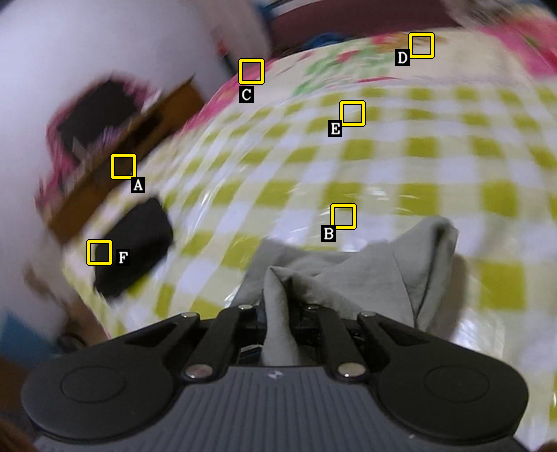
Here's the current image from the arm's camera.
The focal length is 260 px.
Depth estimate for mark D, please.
approx. 0.584 m

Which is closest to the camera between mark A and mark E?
mark E

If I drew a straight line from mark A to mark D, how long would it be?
approx. 1.539 m

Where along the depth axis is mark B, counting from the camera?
approx. 0.315 m

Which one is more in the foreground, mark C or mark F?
mark F

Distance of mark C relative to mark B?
approx. 1.265 m

